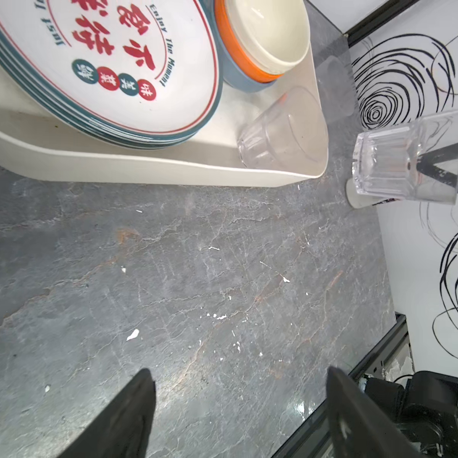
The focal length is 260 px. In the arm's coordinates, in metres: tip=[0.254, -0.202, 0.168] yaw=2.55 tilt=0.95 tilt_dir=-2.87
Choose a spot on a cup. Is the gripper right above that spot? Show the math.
Cup: pixel (408, 158)
Going straight down, the gripper lands at: (105, 332)
Error right in the image ≈ 0.196 m
Error up in the image ≈ 0.141 m
Image right, in the arm's axes = (cos(yaw), sin(yaw)) = (cos(2.55), sin(2.55)) = (-0.830, 0.558)
Image up, in the arm's axes = (-sin(yaw), cos(yaw)) = (-0.558, -0.830)
Move = error right × image right + error up × image up = 0.196 × (-0.830, 0.558) + 0.141 × (-0.558, -0.830) = (-0.241, -0.008) m
Goal = tip + move = (0.254, -0.202) + (-0.241, -0.008) = (0.013, -0.210) m
Distance to move = √((-0.241)² + (-0.008)²) = 0.241 m
Lined up (within 0.02 m)? 0.241 ≥ 0.02, so no
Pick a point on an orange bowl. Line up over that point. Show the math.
Orange bowl: pixel (242, 61)
Going straight down, the gripper lands at: (105, 332)
Error right in the image ≈ 0.101 m
Error up in the image ≈ 0.267 m
Image right, in the arm's axes = (cos(yaw), sin(yaw)) = (cos(2.55), sin(2.55)) = (-0.830, 0.558)
Image up, in the arm's axes = (-sin(yaw), cos(yaw)) = (-0.558, -0.830)
Move = error right × image right + error up × image up = 0.101 × (-0.830, 0.558) + 0.267 × (-0.558, -0.830) = (-0.233, -0.165) m
Goal = tip + move = (0.254, -0.202) + (-0.233, -0.165) = (0.021, -0.367) m
Distance to move = √((-0.233)² + (-0.165)²) = 0.286 m
Lined up to begin with (within 0.02 m)? 0.286 ≥ 0.02, so no
